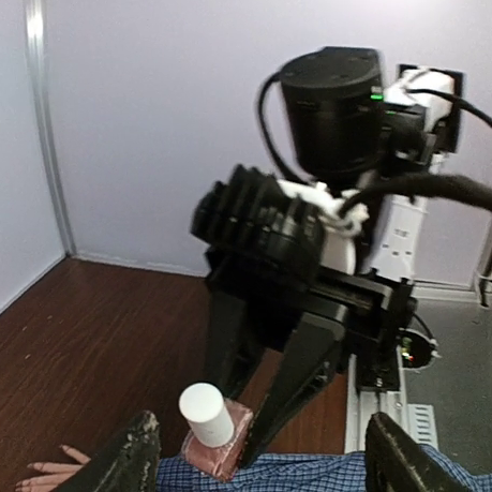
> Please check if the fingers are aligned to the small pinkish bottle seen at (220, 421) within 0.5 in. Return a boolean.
False
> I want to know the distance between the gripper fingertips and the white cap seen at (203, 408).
Approx. 3.0 cm.
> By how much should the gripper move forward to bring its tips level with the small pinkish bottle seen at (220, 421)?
Approx. 1.9 cm.
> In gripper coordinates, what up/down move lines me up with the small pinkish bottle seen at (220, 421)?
2.0 cm down.
